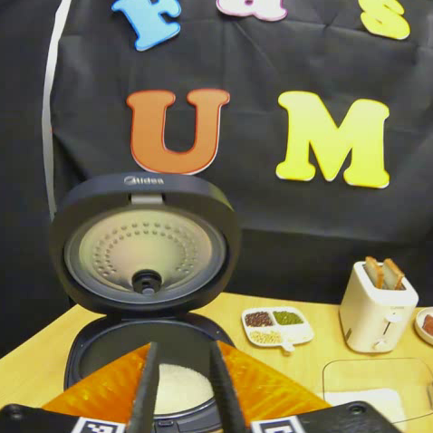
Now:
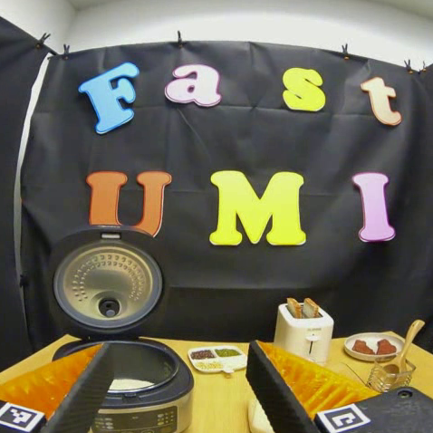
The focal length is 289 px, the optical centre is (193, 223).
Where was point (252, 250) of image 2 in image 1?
[326, 189]
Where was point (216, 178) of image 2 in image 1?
[284, 99]
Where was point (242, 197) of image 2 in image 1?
[316, 124]
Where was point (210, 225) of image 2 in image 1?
[277, 154]
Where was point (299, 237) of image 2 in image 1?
[381, 179]
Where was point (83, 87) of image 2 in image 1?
[117, 5]
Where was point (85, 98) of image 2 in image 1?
[120, 15]
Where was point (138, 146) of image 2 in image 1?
[187, 62]
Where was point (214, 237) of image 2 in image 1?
[281, 170]
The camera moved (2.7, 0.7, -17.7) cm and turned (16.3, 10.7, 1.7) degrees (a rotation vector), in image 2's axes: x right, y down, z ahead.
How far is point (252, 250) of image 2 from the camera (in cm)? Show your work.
Match in image 1: (326, 189)
Lens distortion: too large to triangulate
Depth by eye ≈ 101.4 cm
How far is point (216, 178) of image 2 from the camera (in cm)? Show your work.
Match in image 1: (284, 99)
Lens distortion: too large to triangulate
Depth by eye ≈ 105.8 cm
